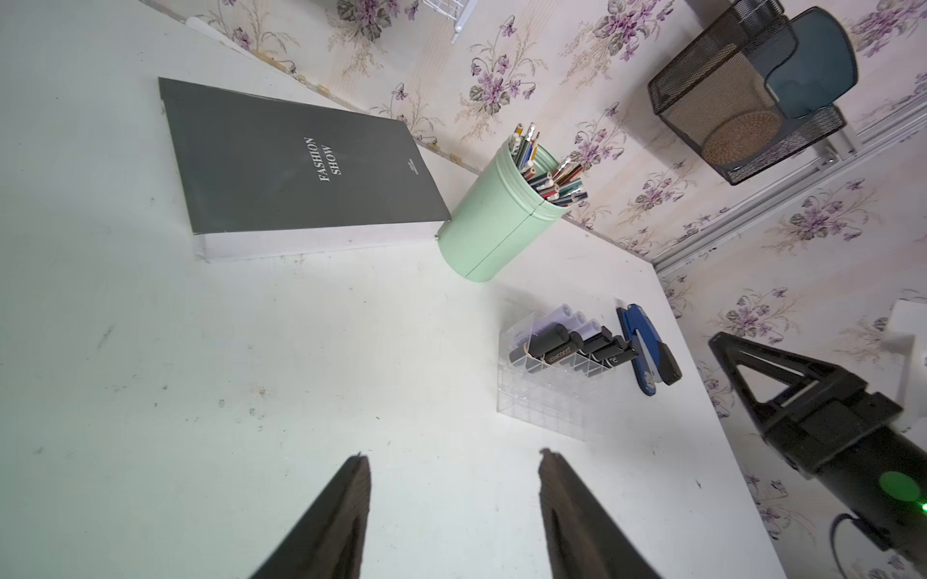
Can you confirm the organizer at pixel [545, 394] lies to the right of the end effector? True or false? true
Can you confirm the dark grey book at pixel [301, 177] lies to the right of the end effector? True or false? false
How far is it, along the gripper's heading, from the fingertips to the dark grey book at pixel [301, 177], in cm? approx. 28.1 centimetres
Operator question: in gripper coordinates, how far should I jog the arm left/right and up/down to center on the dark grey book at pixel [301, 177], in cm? left: 16.0 centimetres, then up: 3.0 centimetres
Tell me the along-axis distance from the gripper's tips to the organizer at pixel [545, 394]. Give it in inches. approx. 9.9 inches
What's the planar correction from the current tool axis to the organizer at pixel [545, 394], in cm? right: 11.4 centimetres, then down: 22.0 centimetres
